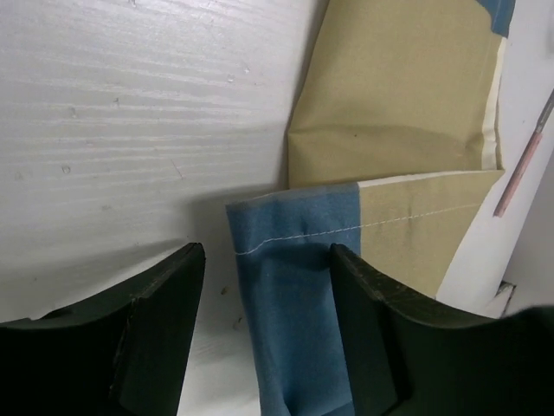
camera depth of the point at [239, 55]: 13.6cm
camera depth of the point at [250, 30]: 13.6cm
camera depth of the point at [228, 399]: 21.5cm
